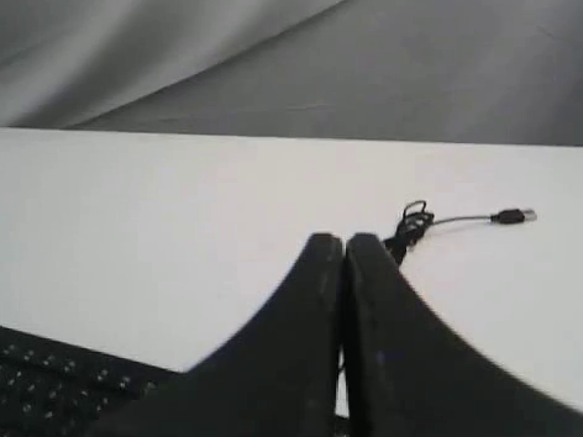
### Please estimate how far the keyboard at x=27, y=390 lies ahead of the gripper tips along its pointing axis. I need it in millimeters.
219

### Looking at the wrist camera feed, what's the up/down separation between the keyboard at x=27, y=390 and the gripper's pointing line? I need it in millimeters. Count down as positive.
219

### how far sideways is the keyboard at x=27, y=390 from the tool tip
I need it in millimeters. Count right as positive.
-199

